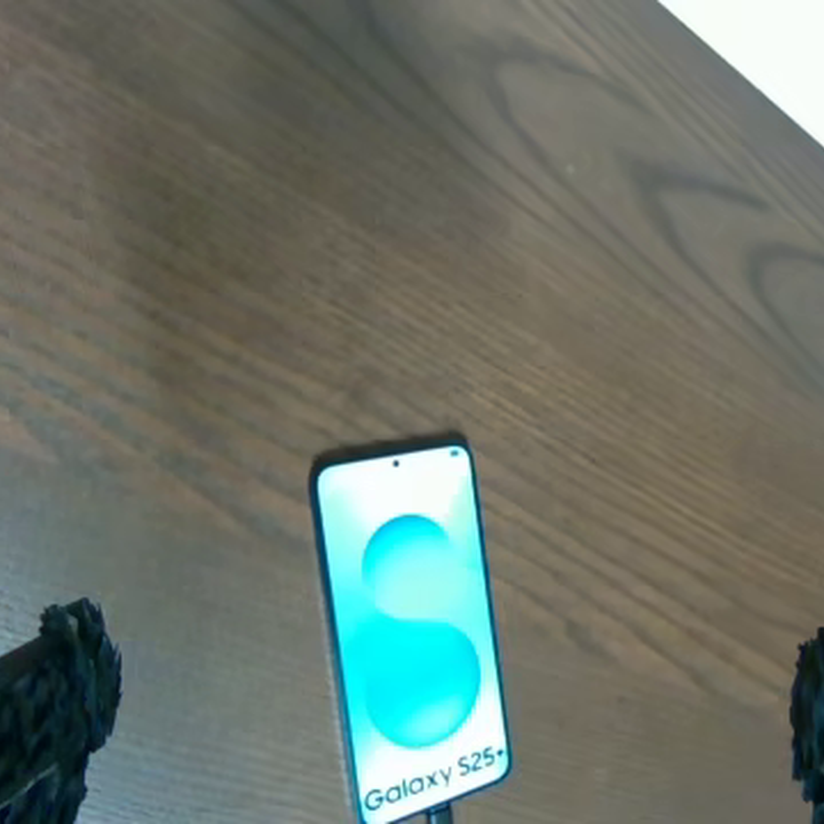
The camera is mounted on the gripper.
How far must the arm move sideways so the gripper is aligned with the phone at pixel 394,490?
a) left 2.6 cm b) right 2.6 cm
a
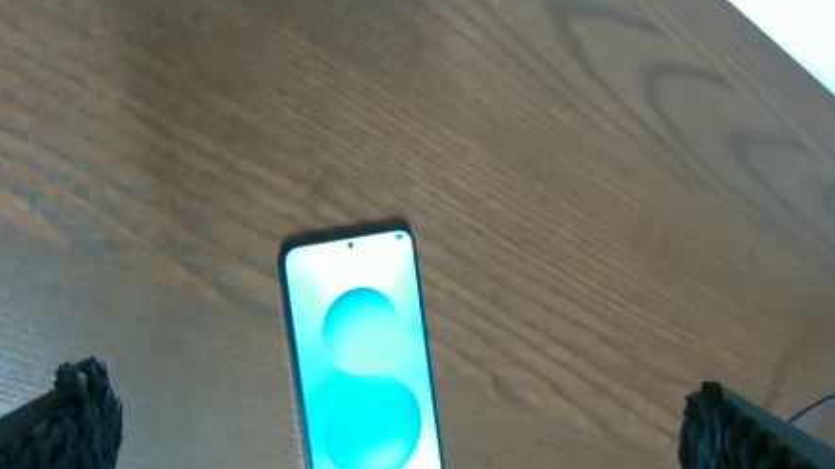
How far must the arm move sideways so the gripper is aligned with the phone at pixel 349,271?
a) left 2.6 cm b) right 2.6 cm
a
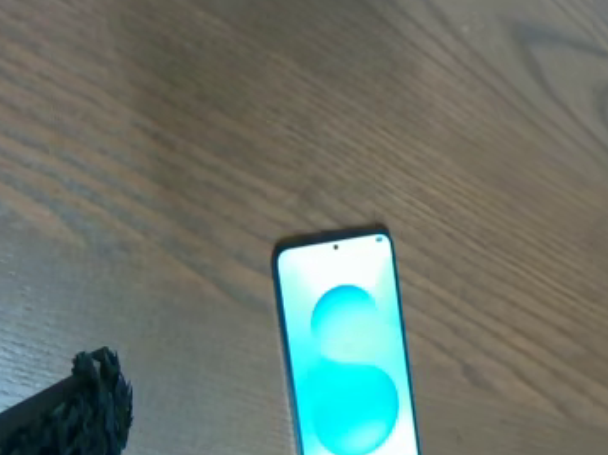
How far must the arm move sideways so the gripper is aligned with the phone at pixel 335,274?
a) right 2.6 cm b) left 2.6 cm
b
